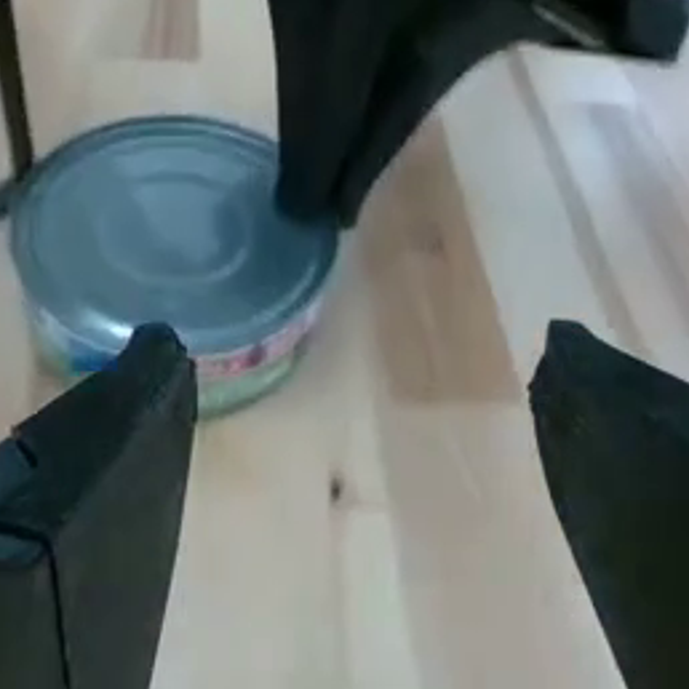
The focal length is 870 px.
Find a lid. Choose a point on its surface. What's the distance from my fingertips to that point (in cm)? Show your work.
Where the fingertips would meet: at (360, 370), depth ≈ 11.0 cm
Lid: at (150, 233), depth ≈ 22.2 cm
Forward = object depth - fingertip depth = 22.2 - 11.0 = 11.2 cm
Right of the fingertips ≈ -4.3 cm
Down from the fingertips ≈ -1.5 cm
Total distance = √(forward² + right² + down²) = √(11.2² + (-4.3)² + (-1.5)²) = 12.1 cm
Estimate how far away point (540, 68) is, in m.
0.354
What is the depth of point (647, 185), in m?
0.309
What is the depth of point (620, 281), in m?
0.274
